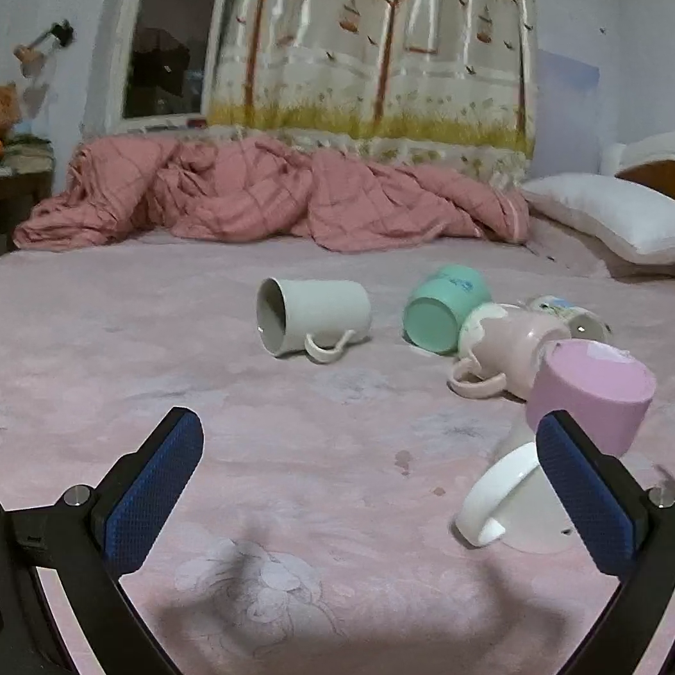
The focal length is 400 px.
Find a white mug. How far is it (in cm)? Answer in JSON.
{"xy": [313, 315], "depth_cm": 39.7}
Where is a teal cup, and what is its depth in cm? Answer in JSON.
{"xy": [438, 306], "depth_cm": 43.3}
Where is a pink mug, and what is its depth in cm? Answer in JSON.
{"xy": [502, 338], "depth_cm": 34.4}
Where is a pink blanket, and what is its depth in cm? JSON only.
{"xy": [246, 191], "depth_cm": 99.6}
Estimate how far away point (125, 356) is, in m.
0.35
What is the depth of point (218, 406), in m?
0.29
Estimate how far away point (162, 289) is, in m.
0.57
